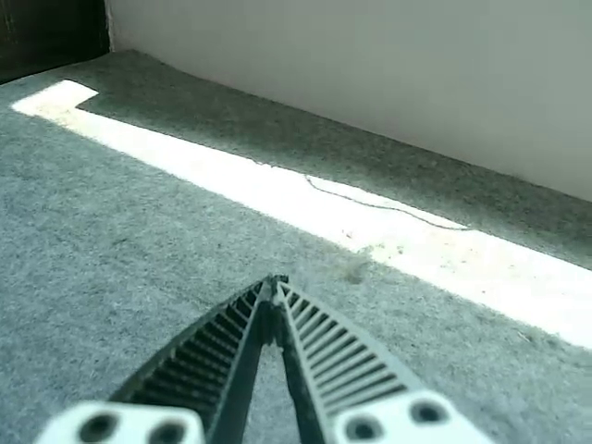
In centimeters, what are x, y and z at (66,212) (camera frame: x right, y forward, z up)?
(-17.0, 30.9, 0.7)

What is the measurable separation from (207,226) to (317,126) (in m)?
0.210

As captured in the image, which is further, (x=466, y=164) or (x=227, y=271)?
(x=466, y=164)

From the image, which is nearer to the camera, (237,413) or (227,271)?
(237,413)

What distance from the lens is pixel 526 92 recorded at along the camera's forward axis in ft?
1.297

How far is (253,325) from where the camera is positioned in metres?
0.108

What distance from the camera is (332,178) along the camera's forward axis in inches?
15.35

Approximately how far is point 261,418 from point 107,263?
145 millimetres

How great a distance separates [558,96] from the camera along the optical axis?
0.386m

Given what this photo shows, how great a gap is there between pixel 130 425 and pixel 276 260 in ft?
0.749

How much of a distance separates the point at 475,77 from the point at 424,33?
66 mm

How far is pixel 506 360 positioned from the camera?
0.257m

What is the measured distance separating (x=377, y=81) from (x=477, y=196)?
0.526 feet

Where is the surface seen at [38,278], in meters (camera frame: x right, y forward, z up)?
(-0.160, 0.260, -0.036)

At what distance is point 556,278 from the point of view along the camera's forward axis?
32.2 centimetres

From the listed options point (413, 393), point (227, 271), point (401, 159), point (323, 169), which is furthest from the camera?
point (401, 159)

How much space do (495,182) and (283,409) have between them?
1.063 ft

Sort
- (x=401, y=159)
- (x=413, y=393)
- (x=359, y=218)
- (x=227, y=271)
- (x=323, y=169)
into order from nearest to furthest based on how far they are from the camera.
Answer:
(x=413, y=393)
(x=227, y=271)
(x=359, y=218)
(x=323, y=169)
(x=401, y=159)

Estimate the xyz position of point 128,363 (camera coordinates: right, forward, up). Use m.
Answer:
(-0.090, 0.225, -0.076)

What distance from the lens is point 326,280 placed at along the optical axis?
288 millimetres

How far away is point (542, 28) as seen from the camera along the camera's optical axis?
36.3cm

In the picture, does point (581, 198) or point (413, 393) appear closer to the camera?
point (413, 393)

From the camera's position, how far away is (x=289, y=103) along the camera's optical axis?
504mm
